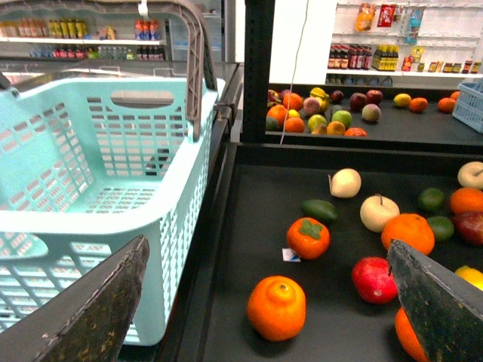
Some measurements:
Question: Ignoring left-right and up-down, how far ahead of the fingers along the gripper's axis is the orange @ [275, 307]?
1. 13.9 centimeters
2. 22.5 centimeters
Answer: 2

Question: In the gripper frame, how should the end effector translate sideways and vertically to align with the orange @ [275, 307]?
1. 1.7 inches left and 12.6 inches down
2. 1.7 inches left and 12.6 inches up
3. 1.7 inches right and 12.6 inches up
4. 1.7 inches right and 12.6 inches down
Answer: 4

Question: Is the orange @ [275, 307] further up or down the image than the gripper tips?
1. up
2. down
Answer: 2

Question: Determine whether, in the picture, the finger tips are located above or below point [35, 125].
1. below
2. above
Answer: 1

